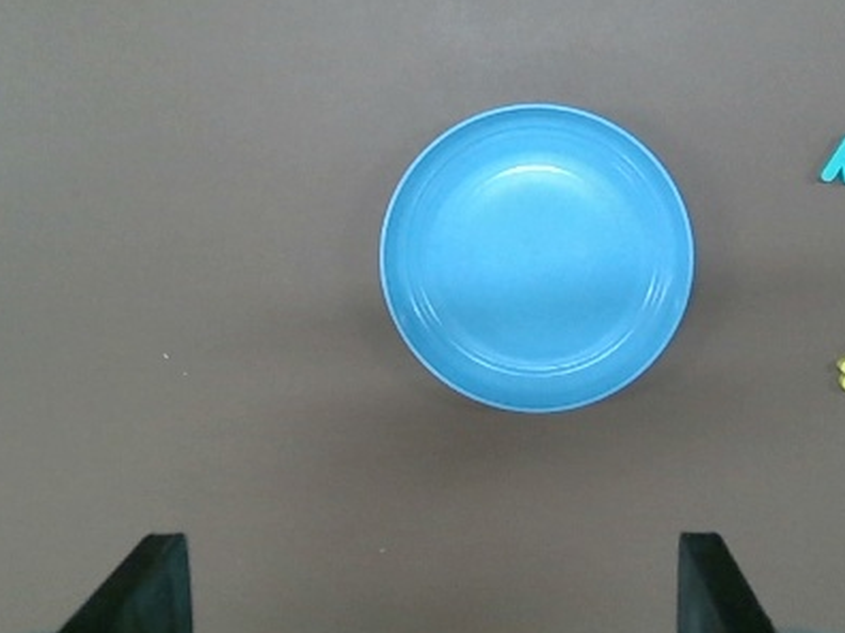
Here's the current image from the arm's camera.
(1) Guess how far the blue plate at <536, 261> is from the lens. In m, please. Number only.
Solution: 0.542
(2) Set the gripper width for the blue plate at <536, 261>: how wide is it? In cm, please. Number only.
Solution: 19.7
